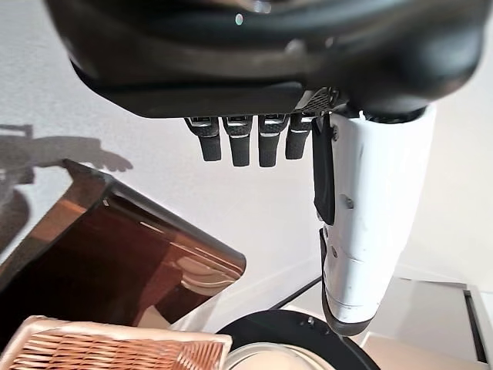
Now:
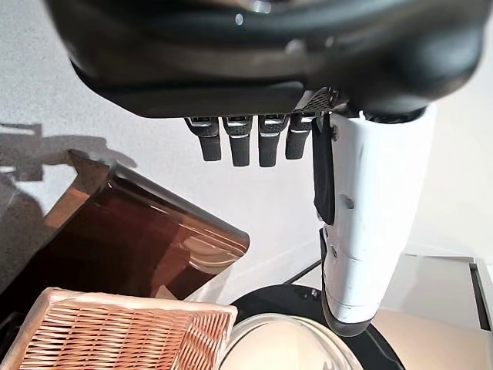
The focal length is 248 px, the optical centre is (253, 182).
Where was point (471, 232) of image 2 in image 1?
[466, 258]
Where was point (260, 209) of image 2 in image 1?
[256, 226]
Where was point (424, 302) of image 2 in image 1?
[419, 330]
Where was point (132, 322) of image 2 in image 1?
[119, 351]
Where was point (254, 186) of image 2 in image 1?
[250, 203]
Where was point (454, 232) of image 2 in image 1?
[448, 257]
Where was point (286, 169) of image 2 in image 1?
[283, 187]
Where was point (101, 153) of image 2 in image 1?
[97, 164]
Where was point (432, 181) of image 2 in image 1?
[427, 205]
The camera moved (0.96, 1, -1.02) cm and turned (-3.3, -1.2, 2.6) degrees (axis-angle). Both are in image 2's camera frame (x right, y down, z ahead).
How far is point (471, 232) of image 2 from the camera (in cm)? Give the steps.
Match in image 1: (466, 258)
Lens distortion: small
Corrected for the turn = (466, 258) rotated by (3.3, 1.2, -2.6) degrees = (475, 234)
Disparity in x = 475 - 471 = 4 px, too small to triangulate
Estimated depth ≈ 138.6 cm
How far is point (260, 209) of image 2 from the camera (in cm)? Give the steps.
Match in image 1: (256, 226)
Lens distortion: small
Corrected for the turn = (256, 226) rotated by (3.3, 1.2, -2.6) degrees = (263, 211)
Disparity in x = 263 - 260 = 3 px, too small to triangulate
Estimated depth ≈ 106.2 cm
